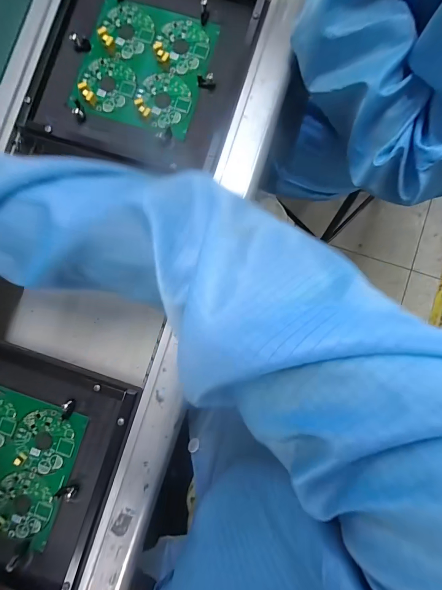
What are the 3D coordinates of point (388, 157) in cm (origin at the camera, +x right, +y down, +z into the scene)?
(17.2, -14.2, 29.2)

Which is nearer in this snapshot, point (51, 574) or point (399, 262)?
point (51, 574)

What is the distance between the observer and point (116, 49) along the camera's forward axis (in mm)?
334

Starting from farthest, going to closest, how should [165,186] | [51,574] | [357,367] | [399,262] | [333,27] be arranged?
[399,262] → [51,574] → [333,27] → [165,186] → [357,367]

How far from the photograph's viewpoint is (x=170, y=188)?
183 mm

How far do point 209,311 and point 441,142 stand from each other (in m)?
0.293

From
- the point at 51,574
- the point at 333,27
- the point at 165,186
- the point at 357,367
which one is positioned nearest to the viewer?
the point at 357,367

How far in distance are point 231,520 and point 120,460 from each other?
151mm

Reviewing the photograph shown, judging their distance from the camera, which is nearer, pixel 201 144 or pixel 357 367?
pixel 357 367

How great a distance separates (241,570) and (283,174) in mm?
578

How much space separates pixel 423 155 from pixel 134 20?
360 millimetres

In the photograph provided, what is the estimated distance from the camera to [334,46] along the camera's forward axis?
0.266 m

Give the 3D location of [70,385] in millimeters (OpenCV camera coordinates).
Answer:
(-164, 97, 324)

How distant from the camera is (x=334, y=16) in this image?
0.814 ft

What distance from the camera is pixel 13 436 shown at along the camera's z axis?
0.325 m

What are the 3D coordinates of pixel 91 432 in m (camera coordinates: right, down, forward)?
(-0.139, 0.147, 0.321)

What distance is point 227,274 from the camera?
0.155 meters

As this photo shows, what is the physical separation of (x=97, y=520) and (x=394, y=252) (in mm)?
1109

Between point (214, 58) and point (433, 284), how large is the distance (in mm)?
1062

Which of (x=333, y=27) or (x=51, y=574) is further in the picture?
(x=51, y=574)

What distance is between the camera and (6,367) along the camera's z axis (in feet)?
1.071

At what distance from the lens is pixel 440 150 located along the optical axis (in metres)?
0.267

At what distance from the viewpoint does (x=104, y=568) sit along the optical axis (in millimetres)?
308
